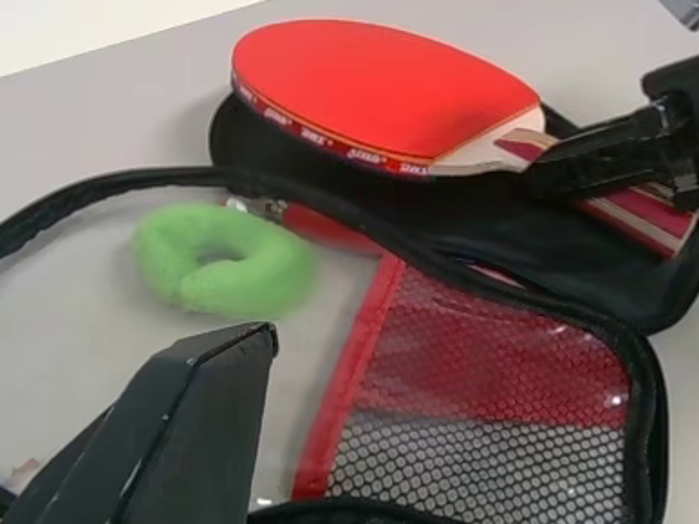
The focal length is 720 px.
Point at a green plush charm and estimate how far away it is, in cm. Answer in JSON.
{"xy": [206, 257], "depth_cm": 29.3}
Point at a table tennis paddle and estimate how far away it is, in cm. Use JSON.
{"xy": [483, 129], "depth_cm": 35.9}
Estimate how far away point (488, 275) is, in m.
0.318
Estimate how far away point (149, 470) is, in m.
0.063
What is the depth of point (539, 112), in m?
0.387
